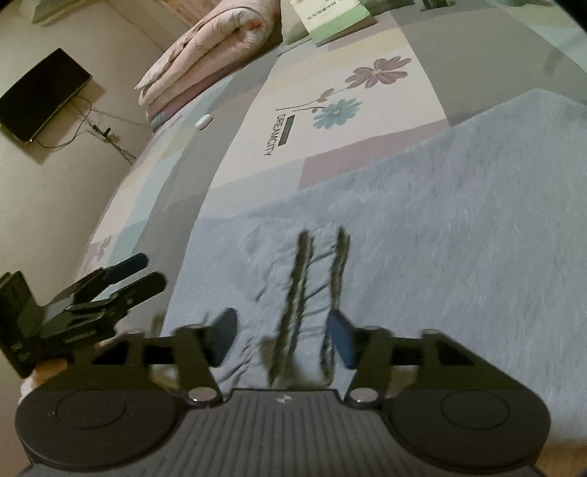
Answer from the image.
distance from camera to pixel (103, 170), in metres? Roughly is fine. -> approximately 1.45 m
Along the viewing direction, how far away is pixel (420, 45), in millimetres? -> approximately 302 mm
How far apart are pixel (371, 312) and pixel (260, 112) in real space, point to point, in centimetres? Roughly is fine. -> approximately 44 cm
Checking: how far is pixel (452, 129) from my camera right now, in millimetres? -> approximately 187 mm
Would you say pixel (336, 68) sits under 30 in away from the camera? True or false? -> true
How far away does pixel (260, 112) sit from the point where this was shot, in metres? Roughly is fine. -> approximately 0.47 m
